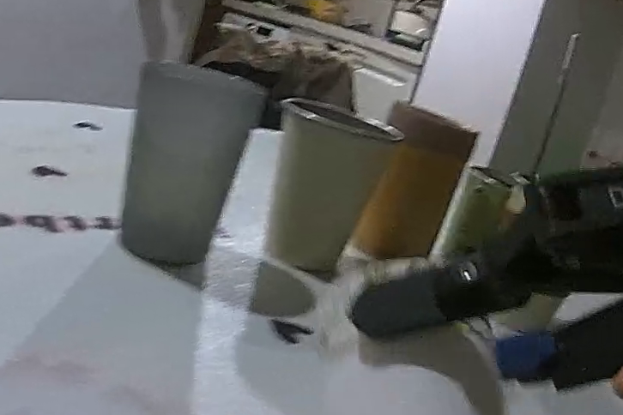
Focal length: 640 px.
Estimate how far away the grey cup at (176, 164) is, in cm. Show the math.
Physical span: about 6.1 cm
Opposite edges: (129, 158), (234, 172)
Apparent span = sqrt((234 - 129)^2 + (172 - 158)^2) = 106 px
Depth = focal length * physical span / apparent span = 640 * 6.1 / 106 = 36.8 cm
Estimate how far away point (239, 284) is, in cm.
38.3
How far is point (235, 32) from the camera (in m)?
1.319
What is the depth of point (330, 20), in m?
2.841
